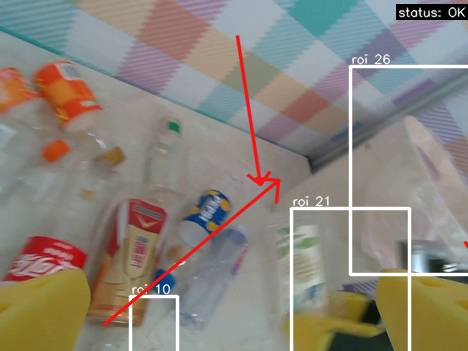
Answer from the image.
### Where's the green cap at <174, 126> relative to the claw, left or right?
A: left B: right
A

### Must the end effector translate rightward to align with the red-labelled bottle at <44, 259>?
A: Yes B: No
B

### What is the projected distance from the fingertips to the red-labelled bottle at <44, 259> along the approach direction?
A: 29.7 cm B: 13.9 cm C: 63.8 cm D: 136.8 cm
B

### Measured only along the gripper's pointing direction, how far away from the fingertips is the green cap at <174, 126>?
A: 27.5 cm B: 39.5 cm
B

